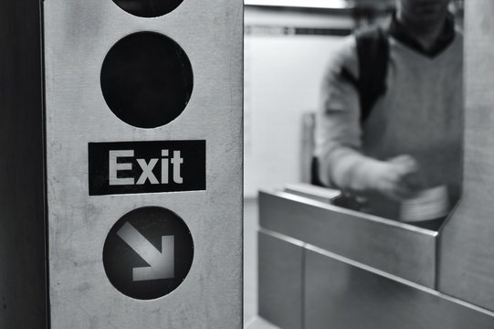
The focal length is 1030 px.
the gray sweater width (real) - 44 cm
